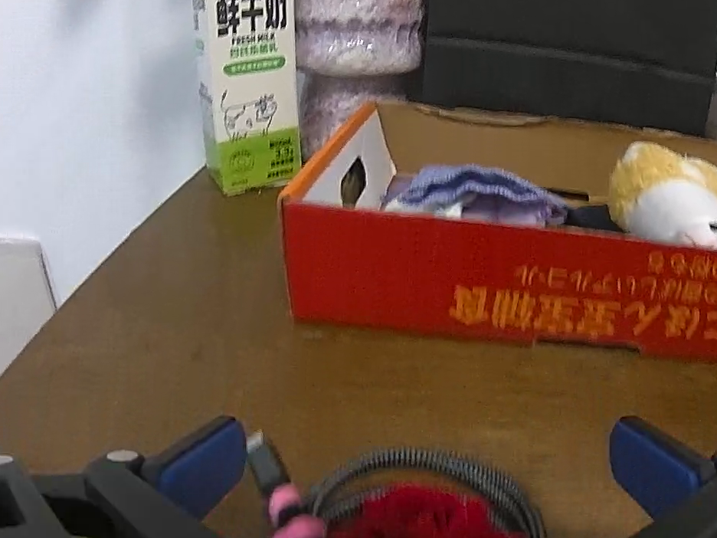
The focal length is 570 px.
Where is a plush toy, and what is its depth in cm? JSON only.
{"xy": [668, 197], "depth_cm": 29.8}
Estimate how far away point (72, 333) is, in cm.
28.1
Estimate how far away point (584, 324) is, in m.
0.28
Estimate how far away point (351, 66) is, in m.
0.44
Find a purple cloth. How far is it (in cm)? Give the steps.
Pixel: (489, 193)
Endpoints: (407, 183), (565, 204)
Size in the image = √((565 - 407)² + (204 - 183)²) = 159 px
Physical size ≈ 9.6 cm
Distance from the camera = focal length · physical size / size in the image = 570 · 9.6 / 159 = 34.4 cm
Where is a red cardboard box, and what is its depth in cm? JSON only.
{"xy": [365, 266], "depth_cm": 27.9}
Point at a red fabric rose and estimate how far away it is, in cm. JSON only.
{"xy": [413, 533], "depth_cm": 15.9}
